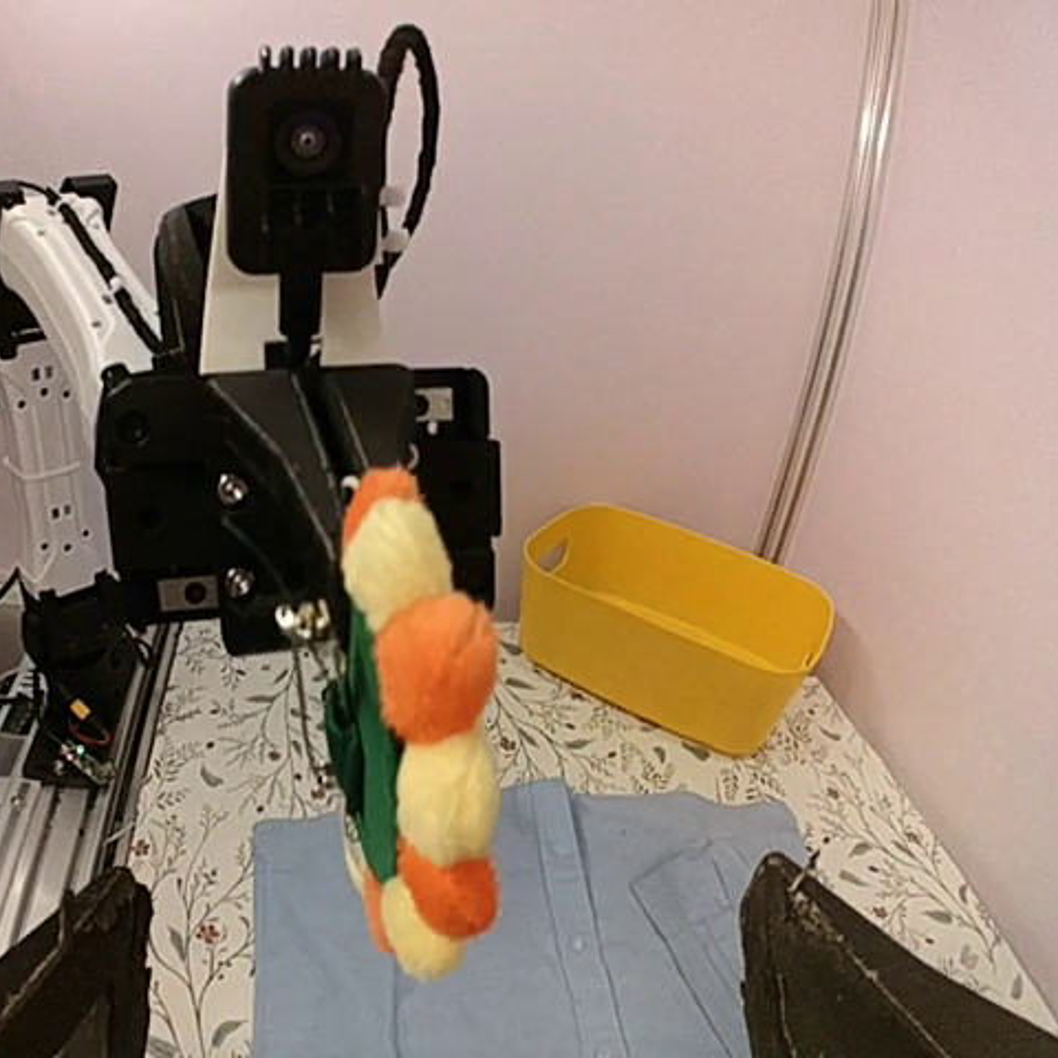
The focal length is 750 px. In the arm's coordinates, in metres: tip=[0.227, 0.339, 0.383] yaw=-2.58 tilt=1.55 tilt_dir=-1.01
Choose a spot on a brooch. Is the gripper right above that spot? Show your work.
Brooch: pixel (422, 728)
Going straight down, the gripper lands at: (445, 910)
Offset right in the image ~ -0.007 m
Offset up in the image ~ -0.002 m
Image right, in the arm's axes = (cos(yaw), sin(yaw)) = (cos(-2.58), sin(-2.58)) = (-0.846, -0.533)
Image up, in the arm's axes = (-sin(yaw), cos(yaw)) = (0.533, -0.846)
Move = offset right * image right + offset up * image up = -0.007 * (-0.846, -0.533) + (-0.002) * (0.533, -0.846) = (0.005, 0.005) m
New position = tip + move = (0.227, 0.339) + (0.005, 0.005) = (0.232, 0.344) m
Distance to move = sqrt(0.005**2 + 0.005**2) = 0.007 m
Lined up (within 0.02 m)? 0.007 < 0.02, so yes
